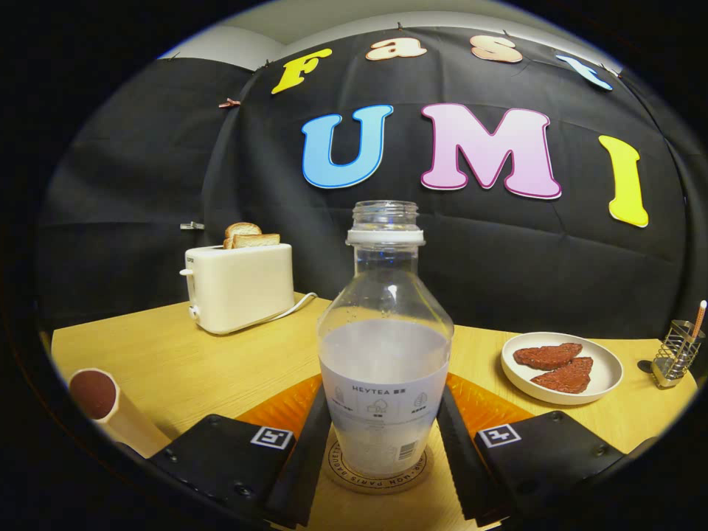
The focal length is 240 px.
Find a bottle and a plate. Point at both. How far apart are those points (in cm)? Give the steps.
Bottle: at (386, 325), depth ≈ 8.9 cm
Plate: at (556, 338), depth ≈ 32.0 cm
Offset in the image plane ≈ 29.7 cm
Depth offset = 32.0 - 8.9 = 23.1 cm
Distance = √(offset in the image plane² + depth offset²) = √(29.7² + 23.1²) = 37.6 cm
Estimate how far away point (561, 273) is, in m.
0.441
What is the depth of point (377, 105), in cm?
51.8
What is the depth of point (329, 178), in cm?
60.6
